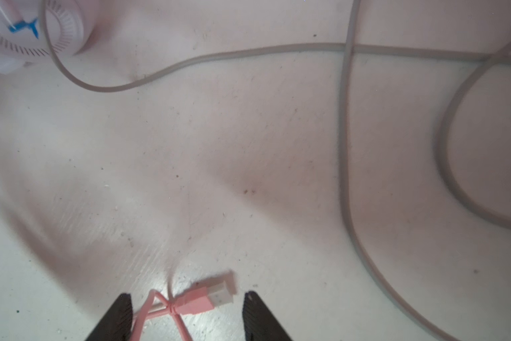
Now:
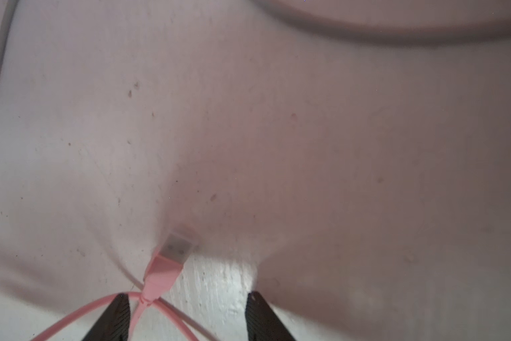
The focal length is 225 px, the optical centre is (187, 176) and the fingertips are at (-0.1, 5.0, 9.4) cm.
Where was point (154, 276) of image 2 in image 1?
[190, 302]
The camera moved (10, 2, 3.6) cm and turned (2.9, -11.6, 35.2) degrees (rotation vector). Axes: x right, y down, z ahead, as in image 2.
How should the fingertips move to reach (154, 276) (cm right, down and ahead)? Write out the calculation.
Same point in image 1: (190, 302)
Lens distortion: small
With the camera's turn undone = (190, 302) rotated by (-2.9, 11.6, -35.2) degrees = (318, 283)
Shift in x = 318 - 154 = 164 px
Pixels from centre = 318 - 187 = 131 px
Depth = (focal length * move right - pixels from centre * move ahead) / shift = (225 * 10 - 131 * 3.6) / 164 = (2250 - 471.6) / 164 = 1778.4 / 164 = 10.8 cm
Right of the camera ~ -1.6 cm
Down from the camera ~ 4.5 cm
Offset = (right, down, depth) - fingertips = (-1.6, 4.5, 10.8) - (-0.1, 5.0, 9.4) = (-1.5, -0.5, 1.4) cm
Between the fingers? no
